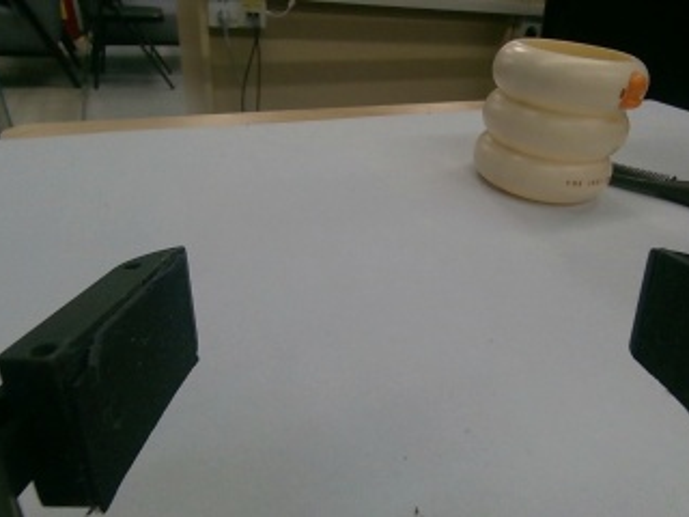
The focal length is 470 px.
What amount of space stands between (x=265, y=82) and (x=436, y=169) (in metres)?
1.347

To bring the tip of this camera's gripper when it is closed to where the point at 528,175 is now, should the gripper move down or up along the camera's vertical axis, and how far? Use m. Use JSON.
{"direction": "up", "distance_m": 0.062}

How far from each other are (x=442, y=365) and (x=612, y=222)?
0.659ft

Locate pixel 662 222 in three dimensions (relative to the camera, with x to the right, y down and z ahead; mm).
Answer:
(223, -25, 317)

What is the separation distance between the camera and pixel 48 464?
0.062m

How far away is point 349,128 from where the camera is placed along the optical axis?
43.5 centimetres

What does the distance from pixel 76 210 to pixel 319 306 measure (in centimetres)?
16.3

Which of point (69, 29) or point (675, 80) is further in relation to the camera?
point (69, 29)

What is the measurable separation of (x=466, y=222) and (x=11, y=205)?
26.8 centimetres

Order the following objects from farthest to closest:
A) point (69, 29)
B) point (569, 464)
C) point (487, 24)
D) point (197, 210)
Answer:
point (69, 29) > point (487, 24) > point (197, 210) > point (569, 464)

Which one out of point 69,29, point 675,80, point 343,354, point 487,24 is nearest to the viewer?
point 343,354

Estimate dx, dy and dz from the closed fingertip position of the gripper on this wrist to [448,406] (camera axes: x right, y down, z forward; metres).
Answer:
(0.024, 0.048, 0.058)

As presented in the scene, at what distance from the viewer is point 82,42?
353.4 cm

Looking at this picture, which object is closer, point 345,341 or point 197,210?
point 345,341

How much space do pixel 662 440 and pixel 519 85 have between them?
0.718 ft

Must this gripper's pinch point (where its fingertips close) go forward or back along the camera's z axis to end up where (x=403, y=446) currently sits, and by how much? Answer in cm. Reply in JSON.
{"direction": "forward", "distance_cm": 4.2}

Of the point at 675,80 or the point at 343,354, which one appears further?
the point at 675,80

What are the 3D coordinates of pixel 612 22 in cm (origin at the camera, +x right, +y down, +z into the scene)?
(78.9, -69.4, 133.1)

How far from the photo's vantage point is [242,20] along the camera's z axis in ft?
4.717

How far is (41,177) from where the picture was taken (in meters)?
0.304

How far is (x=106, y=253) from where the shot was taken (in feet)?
0.778

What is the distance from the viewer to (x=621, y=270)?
0.260 meters

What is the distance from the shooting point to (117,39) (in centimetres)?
321.9

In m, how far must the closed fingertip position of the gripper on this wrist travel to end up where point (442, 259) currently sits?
0.148

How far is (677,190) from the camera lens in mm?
342

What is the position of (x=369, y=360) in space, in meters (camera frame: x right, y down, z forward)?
(0.010, 0.041, 0.187)

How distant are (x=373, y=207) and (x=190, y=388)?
0.173 meters
